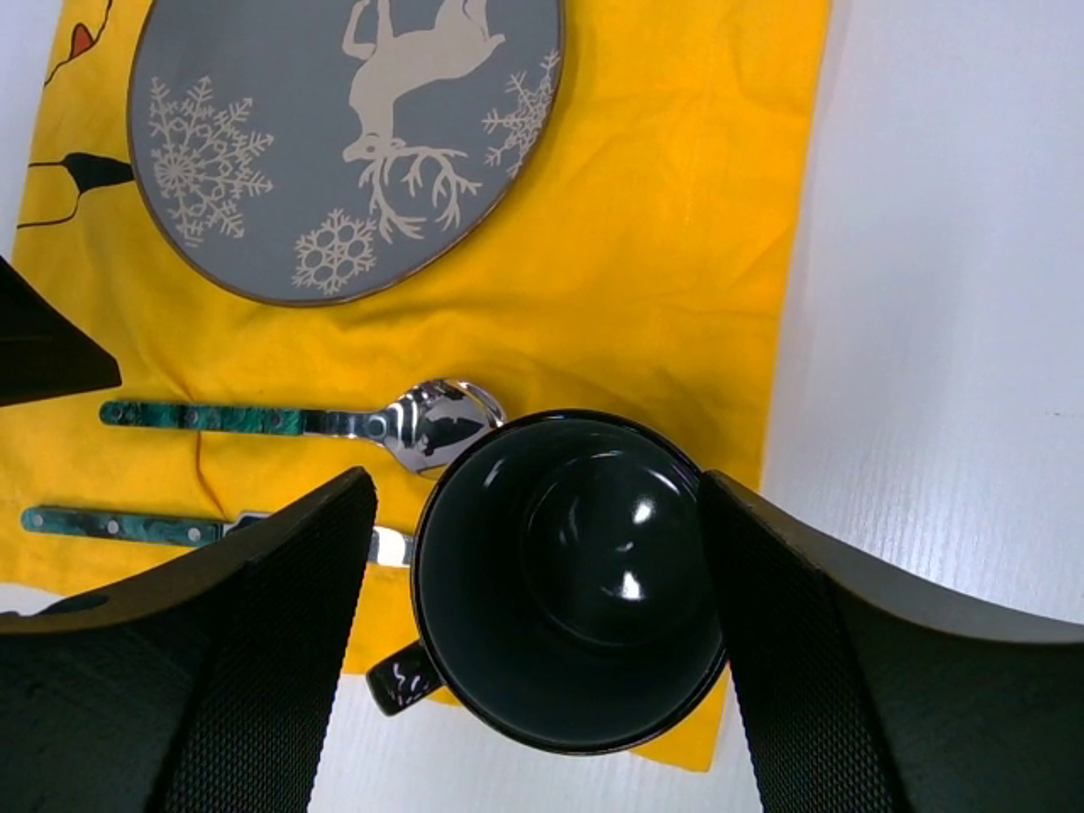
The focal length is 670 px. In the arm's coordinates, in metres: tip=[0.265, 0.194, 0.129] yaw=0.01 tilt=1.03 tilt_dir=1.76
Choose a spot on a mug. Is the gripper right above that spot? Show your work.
Mug: at (563, 597)
Going straight down, the gripper lands at: (614, 489)
Gap right in the picture ≈ -0.020 m
Gap up in the picture ≈ -0.040 m
Picture right, in the arm's axes = (cos(yaw), sin(yaw)) = (cos(0.01), sin(0.01)) = (1.000, 0.010)
Picture up, in the arm's axes = (-sin(yaw), cos(yaw)) = (-0.010, 1.000)
Move = gap right * picture right + gap up * picture up = -0.020 * (1.000, 0.010) + (-0.040) * (-0.010, 1.000) = (-0.020, -0.040) m
Target = tip + move = (0.265, 0.194) + (-0.020, -0.040) = (0.245, 0.154) m
Length of the move = sqrt((-0.020)^2 + (-0.040)^2) = 0.045 m
Lined up (within 0.02 m)? 0.045 >= 0.02, so no
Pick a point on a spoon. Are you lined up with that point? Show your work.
Spoon: at (442, 414)
Going straight down, the gripper lands at: (614, 489)
Gap right in the picture ≈ -0.068 m
Gap up in the picture ≈ 0.030 m
Picture right, in the arm's axes = (cos(yaw), sin(yaw)) = (cos(0.01), sin(0.01)) = (1.000, 0.010)
Picture up, in the arm's axes = (-sin(yaw), cos(yaw)) = (-0.010, 1.000)
Move = gap right * picture right + gap up * picture up = -0.068 * (1.000, 0.010) + 0.030 * (-0.010, 1.000) = (-0.068, 0.029) m
Target = tip + move = (0.265, 0.194) + (-0.068, 0.029) = (0.197, 0.223) m
Length of the move = sqrt((-0.068)^2 + 0.029^2) = 0.074 m
Lined up (within 0.02 m)? 0.074 >= 0.02, so no
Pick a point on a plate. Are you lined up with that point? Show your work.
Plate: at (322, 143)
Going straight down, the gripper lands at: (614, 489)
Gap right in the picture ≈ -0.131 m
Gap up in the picture ≈ 0.155 m
Picture right, in the arm's axes = (cos(yaw), sin(yaw)) = (cos(0.01), sin(0.01)) = (1.000, 0.010)
Picture up, in the arm's axes = (-sin(yaw), cos(yaw)) = (-0.010, 1.000)
Move = gap right * picture right + gap up * picture up = -0.131 * (1.000, 0.010) + 0.155 * (-0.010, 1.000) = (-0.133, 0.154) m
Target = tip + move = (0.265, 0.194) + (-0.133, 0.154) = (0.132, 0.348) m
Length of the move = sqrt((-0.133)^2 + 0.154^2) = 0.203 m
Lined up (within 0.02 m)? 0.203 >= 0.02, so no
